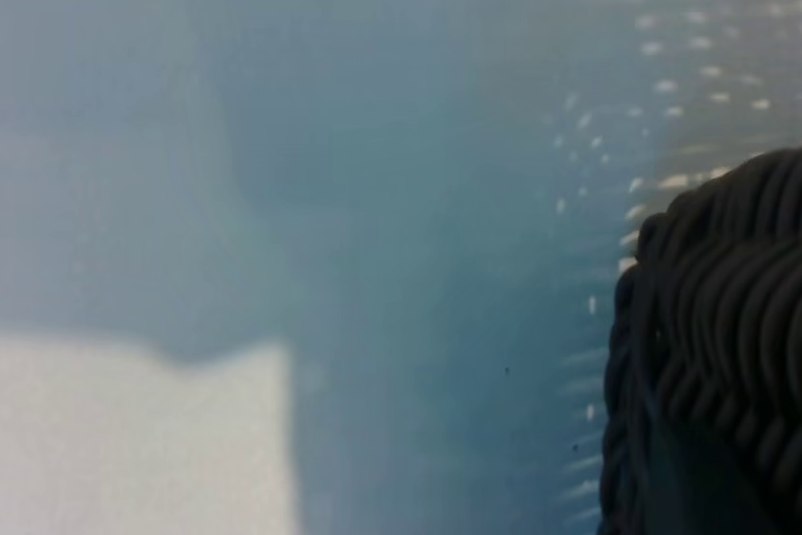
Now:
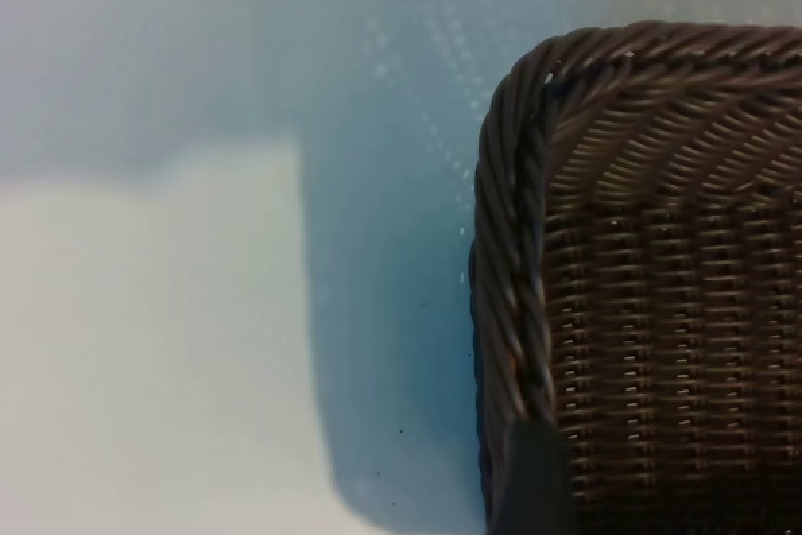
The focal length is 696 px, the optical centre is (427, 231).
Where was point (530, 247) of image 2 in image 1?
moved
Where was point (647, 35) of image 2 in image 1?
moved
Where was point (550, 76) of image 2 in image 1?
moved
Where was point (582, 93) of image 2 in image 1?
moved
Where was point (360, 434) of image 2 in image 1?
out of view
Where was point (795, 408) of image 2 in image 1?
out of view
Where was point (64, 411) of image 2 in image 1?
out of view
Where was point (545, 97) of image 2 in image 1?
moved
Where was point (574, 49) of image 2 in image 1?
moved
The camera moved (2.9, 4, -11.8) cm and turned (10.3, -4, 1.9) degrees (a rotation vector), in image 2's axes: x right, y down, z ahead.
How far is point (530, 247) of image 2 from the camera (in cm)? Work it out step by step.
In image 1: it moved, so can't triangulate
Depth ≈ 12.3 cm
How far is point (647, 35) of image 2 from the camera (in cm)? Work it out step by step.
In image 1: it moved, so can't triangulate
Depth ≈ 12.8 cm
